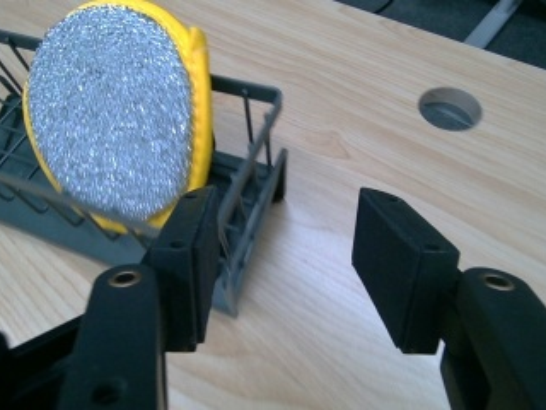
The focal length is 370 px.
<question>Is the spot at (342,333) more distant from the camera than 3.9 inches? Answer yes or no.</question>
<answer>yes</answer>
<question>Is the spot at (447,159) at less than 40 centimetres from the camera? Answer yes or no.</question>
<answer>yes</answer>
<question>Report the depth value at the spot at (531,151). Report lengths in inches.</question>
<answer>11 inches</answer>
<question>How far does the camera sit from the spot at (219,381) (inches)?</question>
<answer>8 inches</answer>
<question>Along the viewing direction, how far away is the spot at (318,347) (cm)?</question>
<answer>22 centimetres</answer>
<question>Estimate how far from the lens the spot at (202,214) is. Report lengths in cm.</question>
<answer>9 centimetres</answer>
